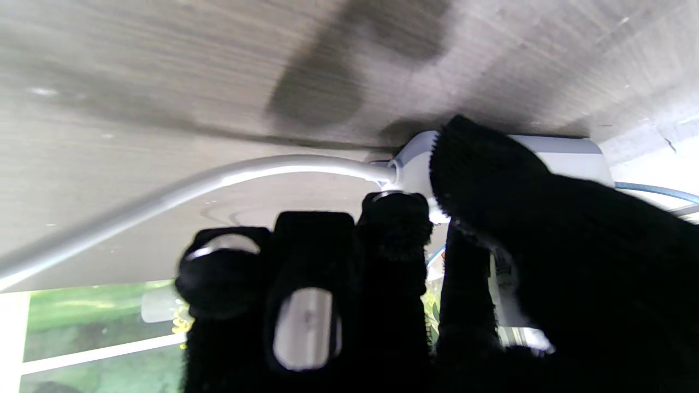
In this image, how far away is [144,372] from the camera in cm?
40.4

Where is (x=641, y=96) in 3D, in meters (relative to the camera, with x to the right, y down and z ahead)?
(0.112, -0.039, 0.116)

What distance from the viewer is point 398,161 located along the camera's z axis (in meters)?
0.12

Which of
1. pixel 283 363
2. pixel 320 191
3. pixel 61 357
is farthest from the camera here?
pixel 61 357

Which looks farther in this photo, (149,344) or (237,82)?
(149,344)

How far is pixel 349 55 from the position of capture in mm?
72

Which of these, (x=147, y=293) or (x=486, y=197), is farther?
(x=147, y=293)

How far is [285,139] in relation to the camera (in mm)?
104

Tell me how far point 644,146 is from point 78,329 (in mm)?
605

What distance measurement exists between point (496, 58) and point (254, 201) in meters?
0.13

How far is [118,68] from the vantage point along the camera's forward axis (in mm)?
65

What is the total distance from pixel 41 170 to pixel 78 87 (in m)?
0.05

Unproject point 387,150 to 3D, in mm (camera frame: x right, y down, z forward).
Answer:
(13, -18, 125)

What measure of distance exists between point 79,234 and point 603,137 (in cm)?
21.3

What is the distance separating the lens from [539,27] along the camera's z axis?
0.241 ft

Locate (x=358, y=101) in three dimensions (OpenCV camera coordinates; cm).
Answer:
(0.0, -2.8, 9.0)

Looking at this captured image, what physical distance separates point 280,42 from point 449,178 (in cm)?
5.2

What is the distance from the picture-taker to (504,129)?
4.88 inches

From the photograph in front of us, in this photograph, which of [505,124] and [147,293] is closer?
[505,124]

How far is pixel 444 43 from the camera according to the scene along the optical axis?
2.90 inches

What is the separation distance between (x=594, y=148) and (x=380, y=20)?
0.499ft

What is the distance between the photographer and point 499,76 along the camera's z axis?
0.09 m

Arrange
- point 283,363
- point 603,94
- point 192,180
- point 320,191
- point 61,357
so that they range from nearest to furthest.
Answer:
point 283,363
point 192,180
point 603,94
point 320,191
point 61,357
